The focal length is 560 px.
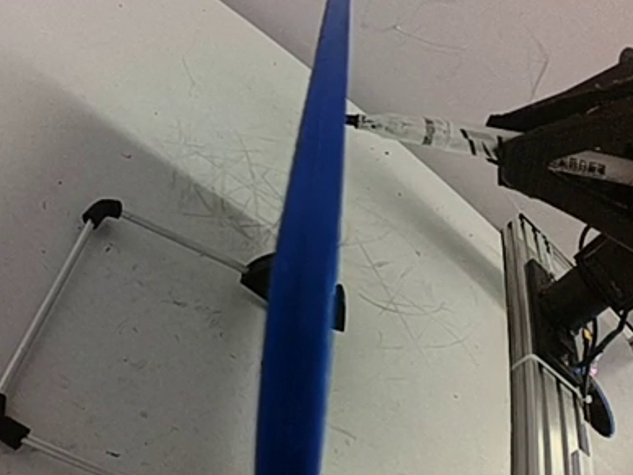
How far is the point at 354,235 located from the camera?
1.562ft

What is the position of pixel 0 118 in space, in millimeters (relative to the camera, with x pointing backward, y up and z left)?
(-309, 78, 199)

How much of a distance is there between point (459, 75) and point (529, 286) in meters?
0.282

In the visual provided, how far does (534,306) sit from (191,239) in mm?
408

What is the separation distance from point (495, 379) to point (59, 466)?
1.228 ft

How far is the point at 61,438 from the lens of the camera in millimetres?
209

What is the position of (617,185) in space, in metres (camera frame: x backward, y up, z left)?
(-0.177, 0.019, -0.107)

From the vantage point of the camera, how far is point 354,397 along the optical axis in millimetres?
341

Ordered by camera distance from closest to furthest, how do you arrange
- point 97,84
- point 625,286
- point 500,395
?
point 97,84 < point 500,395 < point 625,286

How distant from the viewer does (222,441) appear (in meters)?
0.260

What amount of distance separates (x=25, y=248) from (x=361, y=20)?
1.838ft

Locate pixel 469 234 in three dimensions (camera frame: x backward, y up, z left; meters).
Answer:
(-0.652, 0.005, -0.183)

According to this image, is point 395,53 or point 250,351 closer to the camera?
point 250,351

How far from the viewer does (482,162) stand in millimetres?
730

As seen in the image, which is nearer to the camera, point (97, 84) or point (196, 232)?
point (196, 232)

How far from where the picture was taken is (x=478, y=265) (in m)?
0.612

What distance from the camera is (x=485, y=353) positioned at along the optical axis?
483 millimetres

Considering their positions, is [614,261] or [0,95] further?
[614,261]

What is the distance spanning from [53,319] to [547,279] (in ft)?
1.959

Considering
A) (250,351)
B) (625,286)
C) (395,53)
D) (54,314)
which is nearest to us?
(54,314)

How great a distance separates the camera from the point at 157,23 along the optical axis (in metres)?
0.532

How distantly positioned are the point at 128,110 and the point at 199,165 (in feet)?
0.233

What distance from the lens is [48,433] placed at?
20.6cm
